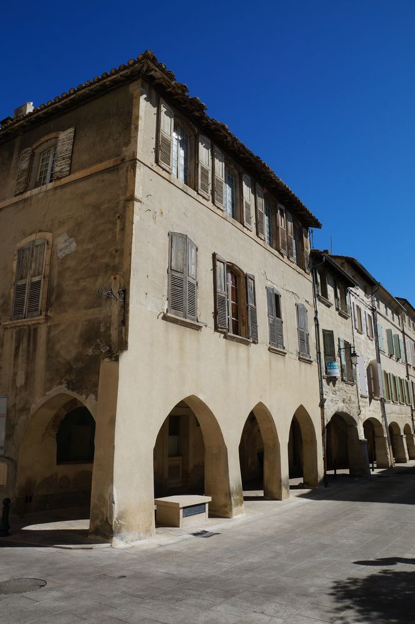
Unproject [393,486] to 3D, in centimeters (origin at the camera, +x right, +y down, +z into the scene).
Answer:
(691, 650, 1720)

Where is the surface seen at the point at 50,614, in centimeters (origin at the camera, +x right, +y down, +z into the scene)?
(-168, 324, 495)

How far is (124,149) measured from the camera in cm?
1044

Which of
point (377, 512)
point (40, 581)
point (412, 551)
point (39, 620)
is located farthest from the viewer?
point (377, 512)

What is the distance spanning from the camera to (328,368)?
18656mm

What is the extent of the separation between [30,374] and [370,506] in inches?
385

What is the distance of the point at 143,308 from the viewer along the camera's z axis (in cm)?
954

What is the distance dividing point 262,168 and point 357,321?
12258 millimetres

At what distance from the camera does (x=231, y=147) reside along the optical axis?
13.8 metres

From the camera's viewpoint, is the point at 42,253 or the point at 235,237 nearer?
the point at 42,253

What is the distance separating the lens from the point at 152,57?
407 inches

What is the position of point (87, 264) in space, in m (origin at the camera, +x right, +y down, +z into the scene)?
(-2.63, -1.04, 10.16)

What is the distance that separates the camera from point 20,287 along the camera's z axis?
11.5 meters

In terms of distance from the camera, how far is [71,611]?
16.6 feet

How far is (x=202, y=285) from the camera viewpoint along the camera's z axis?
11734mm

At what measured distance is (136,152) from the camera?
10.2 m

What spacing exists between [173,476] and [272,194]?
1020 cm

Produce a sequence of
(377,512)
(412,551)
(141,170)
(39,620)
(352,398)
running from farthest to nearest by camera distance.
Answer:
1. (352,398)
2. (377,512)
3. (141,170)
4. (412,551)
5. (39,620)

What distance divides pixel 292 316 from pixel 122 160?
28.6ft

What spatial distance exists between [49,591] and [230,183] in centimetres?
1171

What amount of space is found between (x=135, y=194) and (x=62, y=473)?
22.9ft

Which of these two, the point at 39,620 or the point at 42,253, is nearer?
the point at 39,620

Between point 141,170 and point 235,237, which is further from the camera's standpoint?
point 235,237
